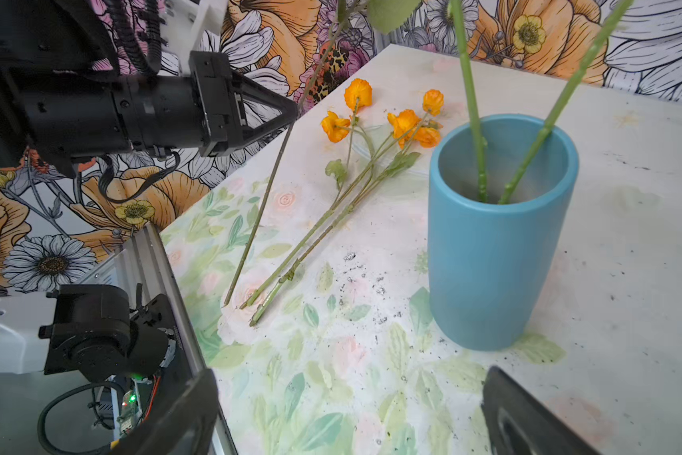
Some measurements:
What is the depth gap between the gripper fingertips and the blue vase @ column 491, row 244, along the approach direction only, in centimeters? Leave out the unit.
6.5
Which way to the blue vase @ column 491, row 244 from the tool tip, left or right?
right
